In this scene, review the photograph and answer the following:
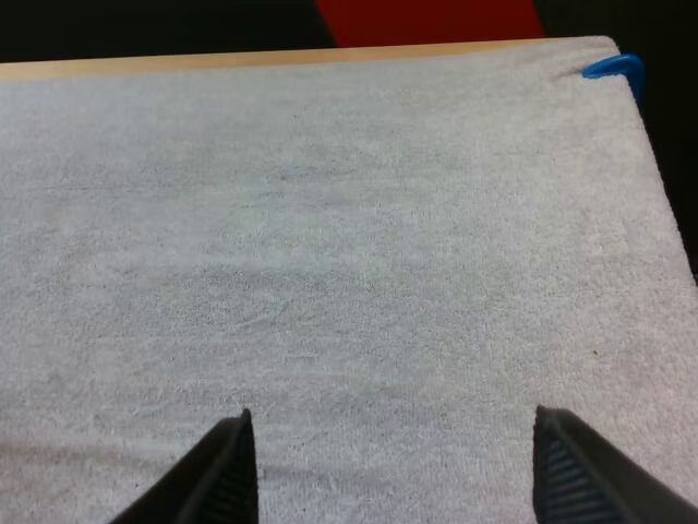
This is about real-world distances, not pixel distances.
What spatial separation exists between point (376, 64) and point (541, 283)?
328 mm

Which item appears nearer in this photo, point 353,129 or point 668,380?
point 668,380

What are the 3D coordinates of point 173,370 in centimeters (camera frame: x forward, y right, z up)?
(41.3, -11.3, -6.1)

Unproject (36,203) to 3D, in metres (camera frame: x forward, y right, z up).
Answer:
(0.553, -0.264, 0.057)

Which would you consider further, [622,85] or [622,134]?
[622,85]

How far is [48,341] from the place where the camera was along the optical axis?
442 millimetres

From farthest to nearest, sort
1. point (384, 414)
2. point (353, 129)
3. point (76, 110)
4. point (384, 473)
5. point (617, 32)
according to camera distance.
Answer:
point (617, 32), point (76, 110), point (353, 129), point (384, 414), point (384, 473)

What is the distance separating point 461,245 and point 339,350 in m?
0.123

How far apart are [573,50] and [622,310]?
1.091 feet

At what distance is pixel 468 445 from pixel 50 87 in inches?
22.92

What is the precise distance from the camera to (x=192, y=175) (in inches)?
22.06

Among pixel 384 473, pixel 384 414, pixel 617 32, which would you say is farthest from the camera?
pixel 617 32

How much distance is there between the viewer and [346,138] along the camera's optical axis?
57.8 centimetres

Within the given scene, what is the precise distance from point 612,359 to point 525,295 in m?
0.068

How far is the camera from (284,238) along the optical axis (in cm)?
49.3

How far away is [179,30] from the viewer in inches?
38.46

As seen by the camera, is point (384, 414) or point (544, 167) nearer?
point (384, 414)

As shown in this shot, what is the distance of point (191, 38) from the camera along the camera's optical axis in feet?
3.245

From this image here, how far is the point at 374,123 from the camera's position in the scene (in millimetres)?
589

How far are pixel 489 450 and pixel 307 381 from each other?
113mm

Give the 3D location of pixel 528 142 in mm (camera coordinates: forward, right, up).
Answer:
(546, 140, 106)

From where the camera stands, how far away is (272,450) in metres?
0.366

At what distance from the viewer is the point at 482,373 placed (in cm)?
38.8
